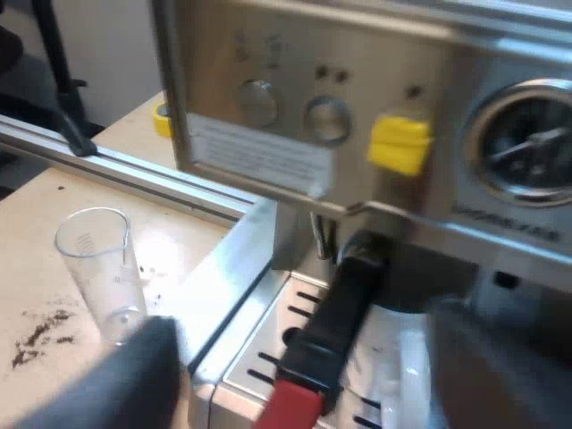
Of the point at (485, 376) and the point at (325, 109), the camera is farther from the point at (325, 109).
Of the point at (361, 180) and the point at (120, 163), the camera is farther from the point at (120, 163).
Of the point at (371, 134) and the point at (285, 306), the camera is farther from the point at (285, 306).
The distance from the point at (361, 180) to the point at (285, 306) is 0.226 m.
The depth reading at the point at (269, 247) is 0.489 m.
